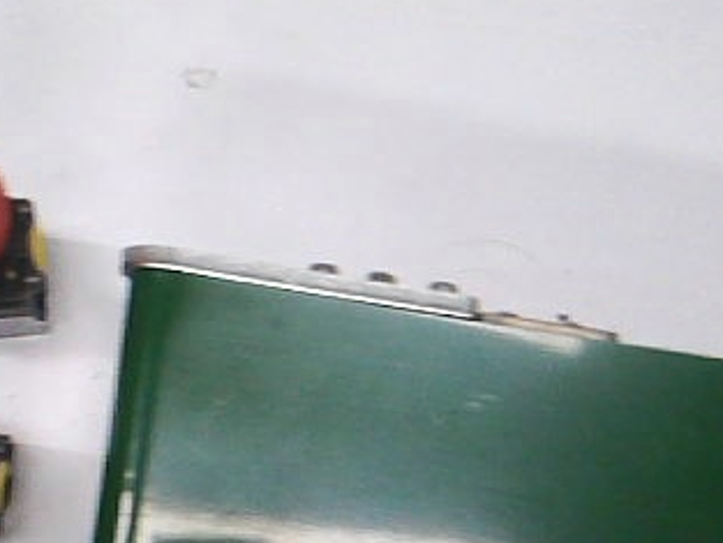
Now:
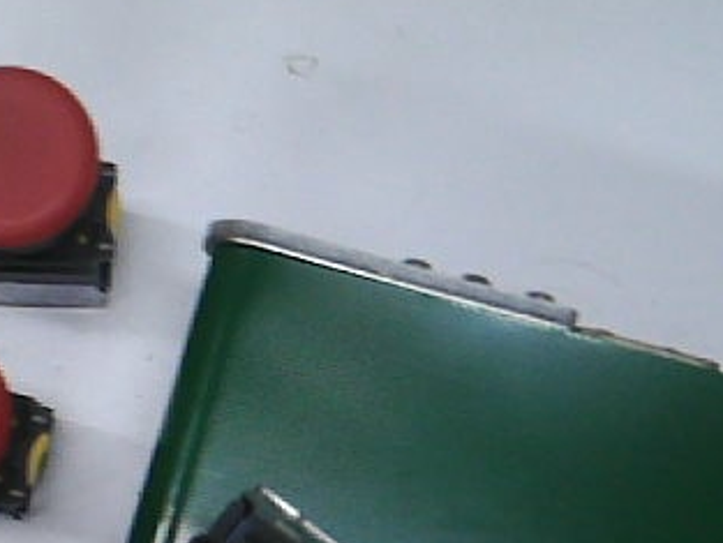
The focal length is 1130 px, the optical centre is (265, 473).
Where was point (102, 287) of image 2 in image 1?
[40, 316]
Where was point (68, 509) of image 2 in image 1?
[39, 527]
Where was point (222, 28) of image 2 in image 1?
[130, 52]
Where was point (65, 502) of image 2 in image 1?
[35, 521]
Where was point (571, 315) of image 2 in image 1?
[472, 303]
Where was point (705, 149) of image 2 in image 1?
[601, 118]
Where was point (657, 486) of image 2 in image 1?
[568, 453]
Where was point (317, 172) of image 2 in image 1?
[235, 180]
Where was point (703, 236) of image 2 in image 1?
[607, 202]
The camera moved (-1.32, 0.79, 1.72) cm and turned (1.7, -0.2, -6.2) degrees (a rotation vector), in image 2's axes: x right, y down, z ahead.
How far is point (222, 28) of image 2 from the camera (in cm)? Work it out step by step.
In image 1: (130, 52)
Lens distortion: small
Corrected for the turn = (130, 52) rotated by (-1.7, 0.2, 6.2) degrees = (179, 78)
Disparity in y = 78 - 28 = 50 px
Pixels from centre = 78 - 473 = -395 px
Depth = (focal length * move down - pixels from centre * move ahead) / disparity = (1130 * 0.79 - (-395) * 1.72) / 50 = (892.7 - (-679.4)) / 50 = 1572.1 / 50 = 31.4 cm
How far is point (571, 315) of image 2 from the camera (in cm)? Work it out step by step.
In image 1: (472, 303)
Lens distortion: small
Corrected for the turn = (472, 303) rotated by (-1.7, 0.2, 6.2) degrees = (491, 360)
Disparity in x = 491 - 571 = -80 px
Pixels from centre = 491 - 265 = 226 px
Depth = (focal length * move right - pixels from centre * move ahead) / disparity = (1130 * (-1.32) - 226 * 1.72) / (-80) = (-1491.6 - 388.72) / (-80) = -1880.32 / (-80) = 23.5 cm
